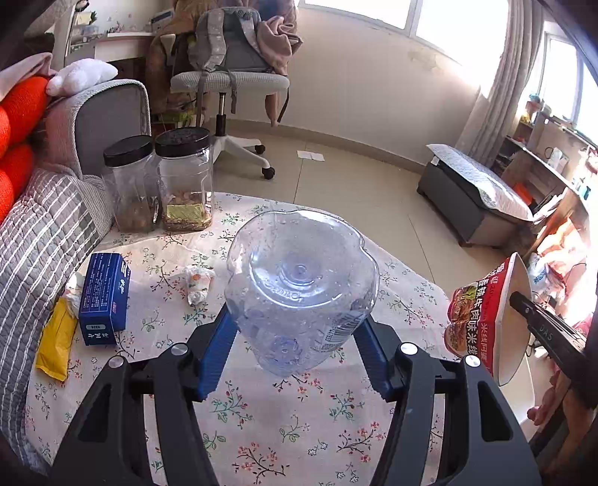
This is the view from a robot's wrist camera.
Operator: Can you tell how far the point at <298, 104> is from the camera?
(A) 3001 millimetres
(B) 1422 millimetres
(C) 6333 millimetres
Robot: (B) 1422 millimetres
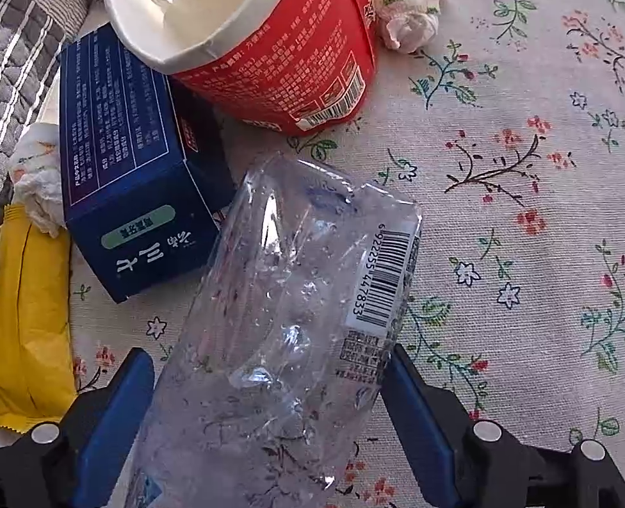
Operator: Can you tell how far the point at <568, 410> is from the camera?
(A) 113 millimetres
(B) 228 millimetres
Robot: (A) 113 millimetres
